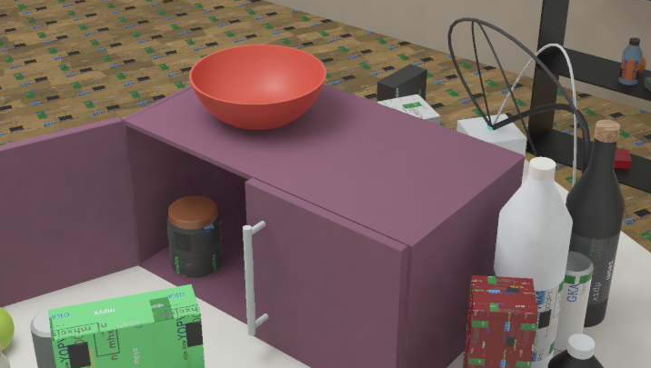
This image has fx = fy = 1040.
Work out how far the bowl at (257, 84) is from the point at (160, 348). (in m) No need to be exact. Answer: About 0.5 metres
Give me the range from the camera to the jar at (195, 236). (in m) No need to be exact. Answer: About 1.5 metres
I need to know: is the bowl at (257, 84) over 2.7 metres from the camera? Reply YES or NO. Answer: NO
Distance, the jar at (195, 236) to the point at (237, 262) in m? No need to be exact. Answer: About 0.1 metres
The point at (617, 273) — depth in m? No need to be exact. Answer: About 1.6 metres
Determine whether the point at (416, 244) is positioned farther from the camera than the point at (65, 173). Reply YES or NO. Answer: NO
